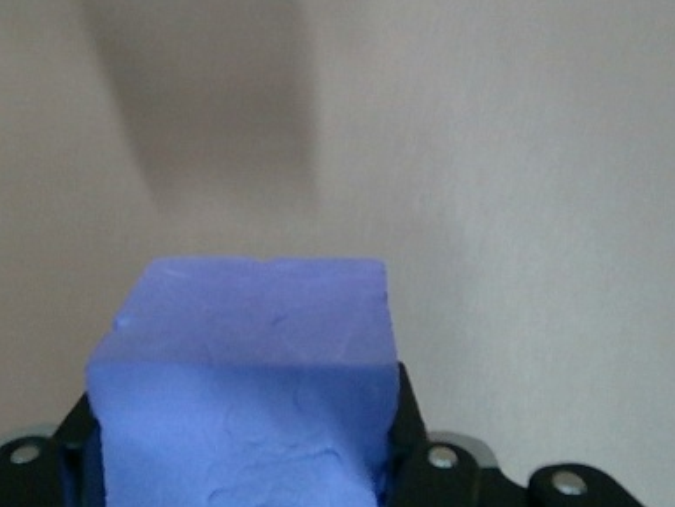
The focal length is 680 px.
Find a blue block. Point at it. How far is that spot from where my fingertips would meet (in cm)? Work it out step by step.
Where the fingertips would meet: pixel (255, 415), depth ≈ 16.4 cm
Blue block: pixel (244, 374), depth ≈ 12.2 cm
Ahead = object depth - fingertip depth = 12.2 - 16.4 = -4.2 cm
Right of the fingertips ≈ 0.1 cm
Down from the fingertips ≈ -2.4 cm
Distance = √(ahead² + right² + down²) = √((-4.2)² + 0.1² + (-2.4)²) = 4.8 cm
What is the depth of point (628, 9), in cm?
23.1
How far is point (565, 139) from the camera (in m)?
0.248
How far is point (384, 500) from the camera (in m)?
0.126
